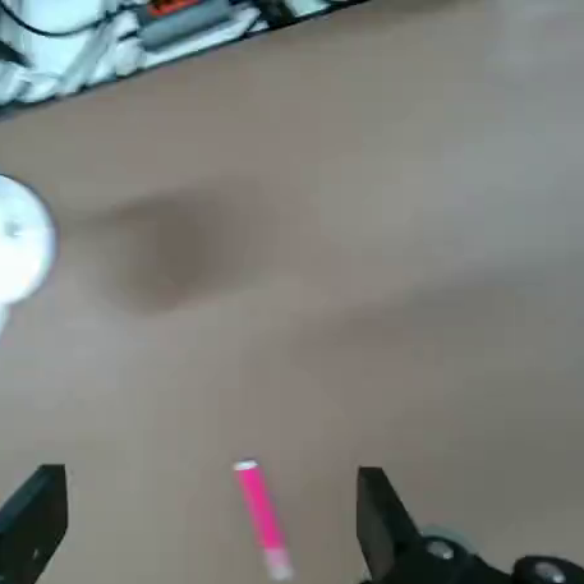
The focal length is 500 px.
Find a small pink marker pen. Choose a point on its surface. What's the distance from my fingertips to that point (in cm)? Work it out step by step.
Where the fingertips would meet: at (215, 474), depth: about 15.6 cm
Small pink marker pen: at (262, 520), depth: about 53.1 cm
Forward = object depth - fingertip depth = 53.1 - 15.6 = 37.5 cm
Right of the fingertips: about 3.1 cm
Down from the fingertips: about 17.2 cm
Distance = sqrt(forward^2 + right^2 + down^2) = sqrt(37.5^2 + 3.1^2 + 17.2^2) = 41.4 cm
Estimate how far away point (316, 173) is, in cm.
51.5
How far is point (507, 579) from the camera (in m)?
0.10
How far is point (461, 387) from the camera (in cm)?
52.0
